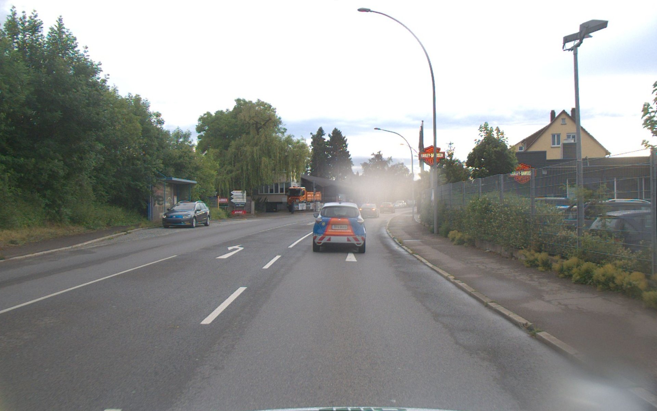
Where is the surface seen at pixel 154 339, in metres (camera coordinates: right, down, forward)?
(-2.01, 1.47, 6.21)

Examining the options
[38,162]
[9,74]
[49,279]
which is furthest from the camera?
[38,162]

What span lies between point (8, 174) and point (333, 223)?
45.8 feet

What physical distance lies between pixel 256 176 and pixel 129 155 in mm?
33136

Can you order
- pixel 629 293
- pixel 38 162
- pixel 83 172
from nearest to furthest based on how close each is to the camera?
1. pixel 629 293
2. pixel 38 162
3. pixel 83 172

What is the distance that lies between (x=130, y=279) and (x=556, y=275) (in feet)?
27.2

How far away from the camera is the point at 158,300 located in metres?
8.41

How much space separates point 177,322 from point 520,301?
4943mm

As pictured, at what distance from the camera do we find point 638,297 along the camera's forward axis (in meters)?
8.11

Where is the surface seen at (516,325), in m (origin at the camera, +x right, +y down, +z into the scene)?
(2.35, 1.51, 7.13)

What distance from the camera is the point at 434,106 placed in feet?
84.9

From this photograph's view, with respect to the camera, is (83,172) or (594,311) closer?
(594,311)

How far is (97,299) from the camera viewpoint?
8574mm

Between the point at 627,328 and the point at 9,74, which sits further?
the point at 9,74

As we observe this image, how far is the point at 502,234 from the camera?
1553 centimetres

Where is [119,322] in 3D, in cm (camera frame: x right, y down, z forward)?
(-270, 144, 697)

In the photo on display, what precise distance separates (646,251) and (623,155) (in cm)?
155

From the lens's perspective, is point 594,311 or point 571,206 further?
point 571,206

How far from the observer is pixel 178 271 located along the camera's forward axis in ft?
39.7

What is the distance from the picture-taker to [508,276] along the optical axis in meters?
11.1

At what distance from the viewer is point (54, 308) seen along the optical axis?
793cm

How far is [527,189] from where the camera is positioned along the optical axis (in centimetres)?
1375

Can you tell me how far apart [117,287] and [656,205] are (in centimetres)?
887
